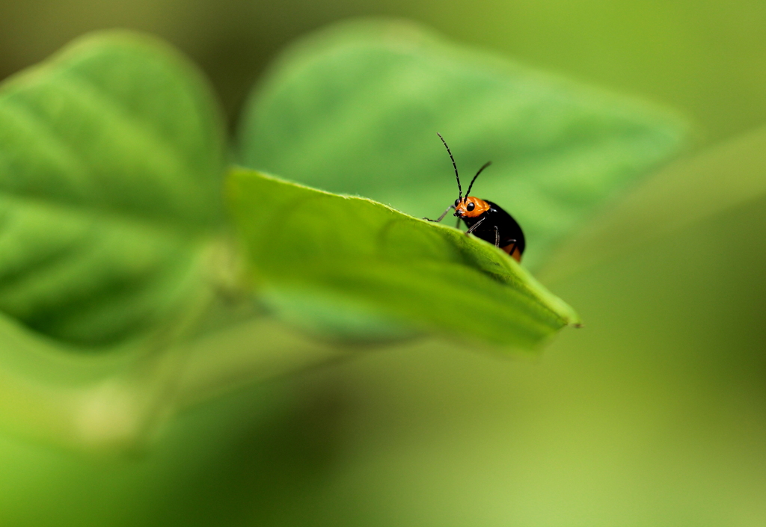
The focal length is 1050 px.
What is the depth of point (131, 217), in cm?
7.3
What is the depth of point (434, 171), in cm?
7.9
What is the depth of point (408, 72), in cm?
7.9
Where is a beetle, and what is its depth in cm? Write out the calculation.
Location: (485, 217)
Opposite edges: (437, 131), (521, 259)
Span in pixels = √((521 − 437)² + (259 − 131)²) = 153 px
Actual span ≈ 1.1 cm
Distance = focal length × actual span / span in pixels = 1050 × 1.1 / 153 = 7.5 cm
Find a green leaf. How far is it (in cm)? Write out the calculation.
Location: (460, 97)
Opposite edges: (252, 97), (663, 161)
Span in pixels = √((663 − 252)² + (161 − 97)²) = 416 px
Actual span ≈ 3.1 cm
Distance = focal length × actual span / span in pixels = 1050 × 3.1 / 416 = 7.8 cm
